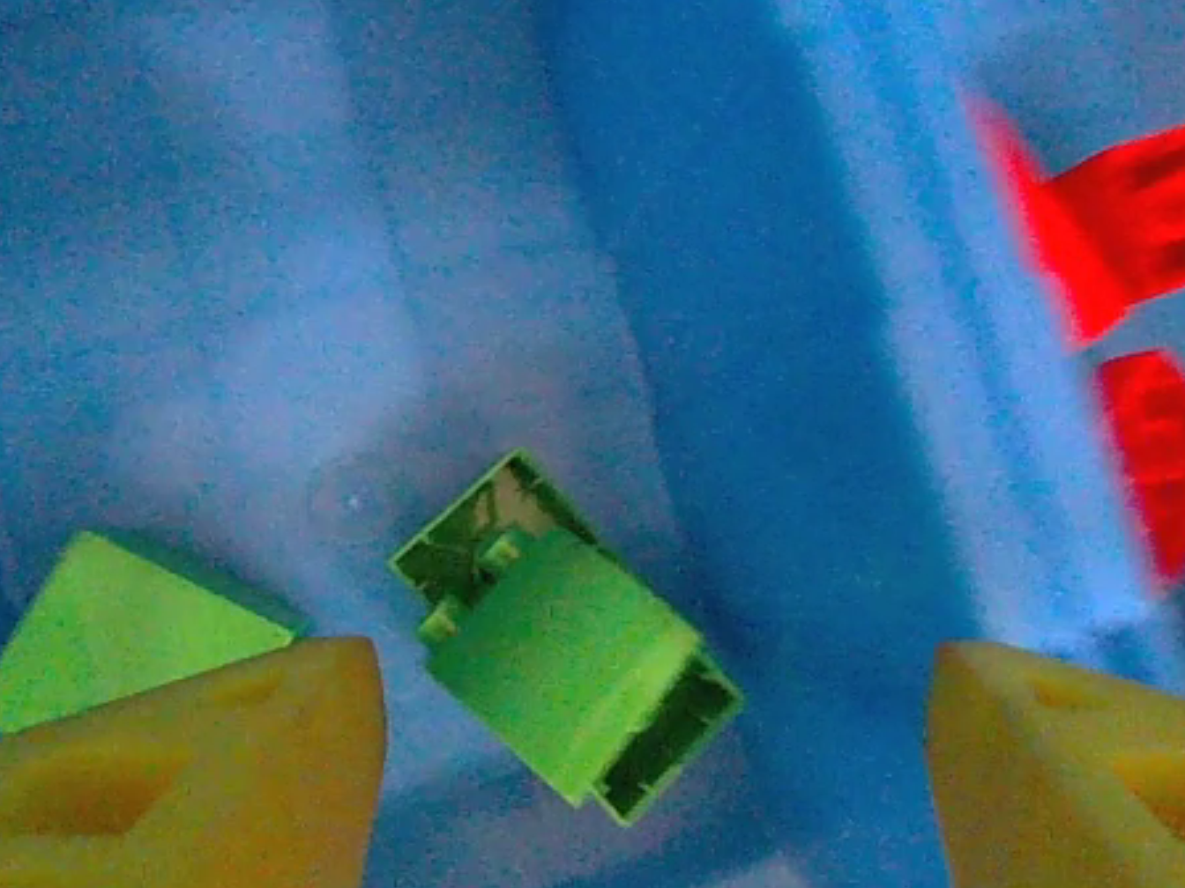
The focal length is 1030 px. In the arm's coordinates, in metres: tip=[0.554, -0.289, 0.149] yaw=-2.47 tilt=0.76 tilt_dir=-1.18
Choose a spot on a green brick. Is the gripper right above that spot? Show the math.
Green brick: pixel (564, 656)
Going straight down, the gripper lands at: (538, 649)
Offset right in the image ≈ 0.004 m
Offset up in the image ≈ -0.001 m
Image right, in the arm's axes = (cos(yaw), sin(yaw)) = (cos(-2.47), sin(-2.47)) = (-0.783, -0.622)
Image up, in the arm's axes = (-sin(yaw), cos(yaw)) = (0.622, -0.783)
Move = offset right * image right + offset up * image up = 0.004 * (-0.783, -0.622) + (-0.001) * (0.622, -0.783) = (-0.004, -0.002) m
New position = tip + move = (0.554, -0.289) + (-0.004, -0.002) = (0.550, -0.291) m
Distance to move = sqrt((-0.004)^2 + (-0.002)^2) = 0.004 m
Lined up (within 0.02 m)? 0.004 < 0.02, so yes
